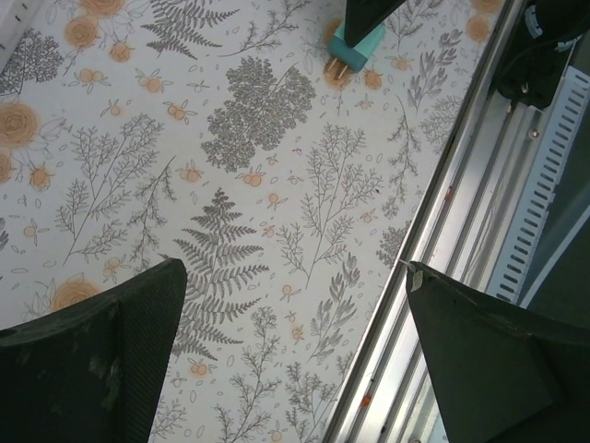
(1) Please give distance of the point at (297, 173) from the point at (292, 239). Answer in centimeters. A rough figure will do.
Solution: about 6 centimeters
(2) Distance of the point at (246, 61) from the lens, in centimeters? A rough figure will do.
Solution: about 36 centimeters
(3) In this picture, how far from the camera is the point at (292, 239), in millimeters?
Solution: about 353 millimeters
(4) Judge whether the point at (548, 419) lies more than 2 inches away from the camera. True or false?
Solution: true
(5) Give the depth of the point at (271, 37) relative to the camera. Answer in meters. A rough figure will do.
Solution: about 0.37 meters
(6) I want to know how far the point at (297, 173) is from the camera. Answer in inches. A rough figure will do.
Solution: about 14 inches
